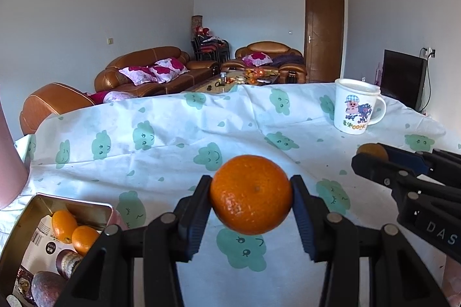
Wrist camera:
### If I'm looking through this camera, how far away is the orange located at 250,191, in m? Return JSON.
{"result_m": 0.093}

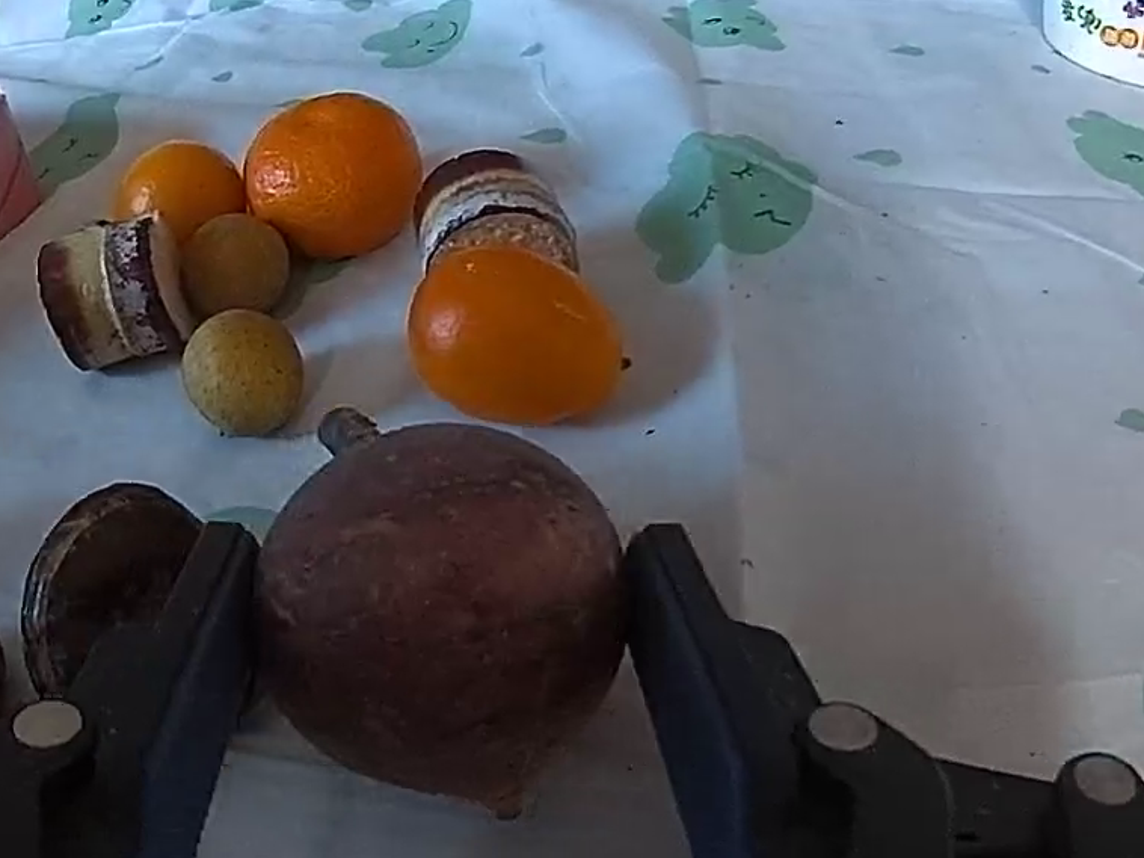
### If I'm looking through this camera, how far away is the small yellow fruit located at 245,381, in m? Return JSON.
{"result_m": 0.181}

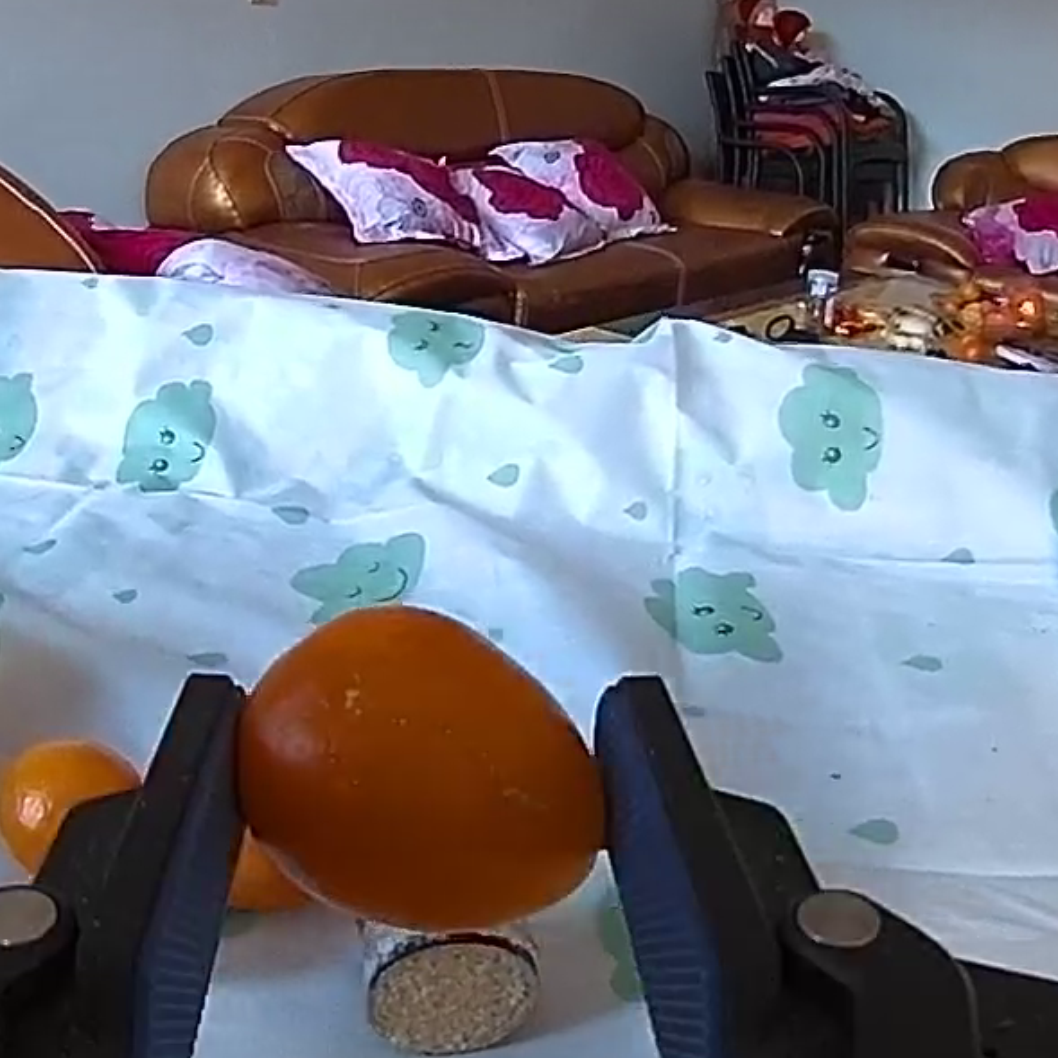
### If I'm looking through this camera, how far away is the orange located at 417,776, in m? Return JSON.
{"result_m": 0.105}

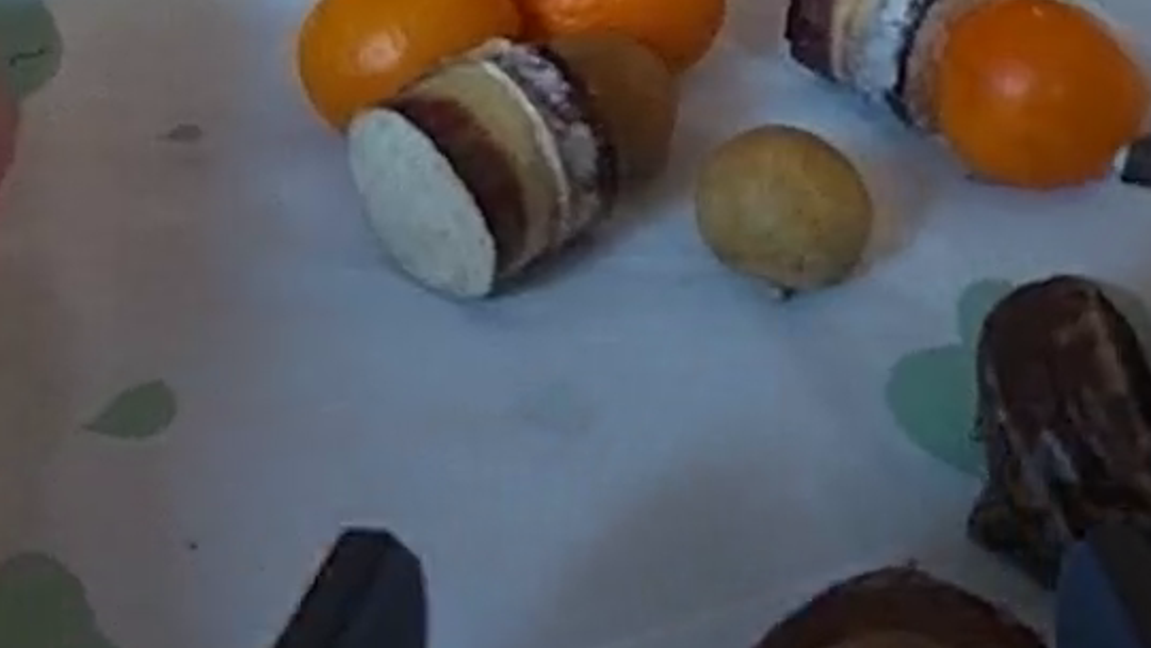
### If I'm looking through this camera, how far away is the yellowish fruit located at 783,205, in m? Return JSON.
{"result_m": 0.192}

